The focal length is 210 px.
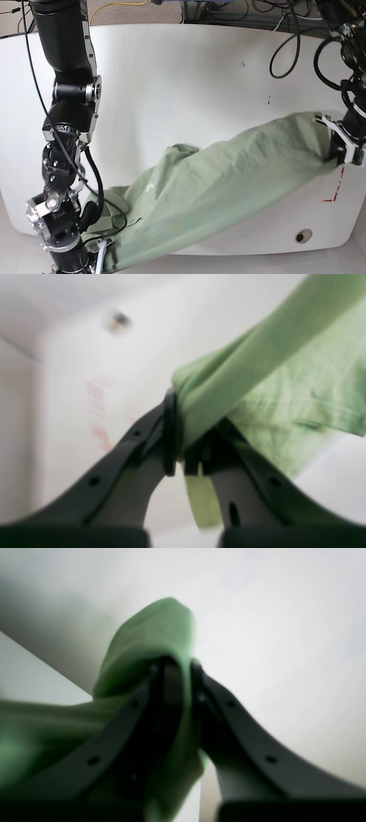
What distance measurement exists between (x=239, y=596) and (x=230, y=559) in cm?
7.1

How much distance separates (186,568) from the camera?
41.0cm

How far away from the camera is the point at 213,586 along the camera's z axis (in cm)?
42.6

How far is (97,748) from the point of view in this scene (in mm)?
64

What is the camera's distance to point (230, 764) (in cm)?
7.4

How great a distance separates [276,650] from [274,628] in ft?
0.185

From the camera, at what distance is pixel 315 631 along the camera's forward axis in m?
0.459

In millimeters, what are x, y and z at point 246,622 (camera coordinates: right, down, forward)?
(139, -138, 467)

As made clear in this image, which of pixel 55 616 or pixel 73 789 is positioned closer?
pixel 73 789

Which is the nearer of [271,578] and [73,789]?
[73,789]

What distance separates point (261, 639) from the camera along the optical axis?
1.605 ft

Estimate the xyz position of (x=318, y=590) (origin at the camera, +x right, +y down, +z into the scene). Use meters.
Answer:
(0.259, -0.182, 0.407)

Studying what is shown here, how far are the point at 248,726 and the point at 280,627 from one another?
45.6cm

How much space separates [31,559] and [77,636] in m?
0.179

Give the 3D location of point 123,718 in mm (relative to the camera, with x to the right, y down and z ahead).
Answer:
(-22, 12, 78)

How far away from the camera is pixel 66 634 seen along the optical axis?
1.782 feet

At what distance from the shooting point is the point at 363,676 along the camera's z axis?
0.512 metres

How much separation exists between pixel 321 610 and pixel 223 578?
0.685 ft

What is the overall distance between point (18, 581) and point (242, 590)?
49.0 cm

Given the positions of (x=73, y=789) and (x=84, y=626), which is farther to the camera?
(x=84, y=626)

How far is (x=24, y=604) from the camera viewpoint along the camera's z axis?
1.659 feet
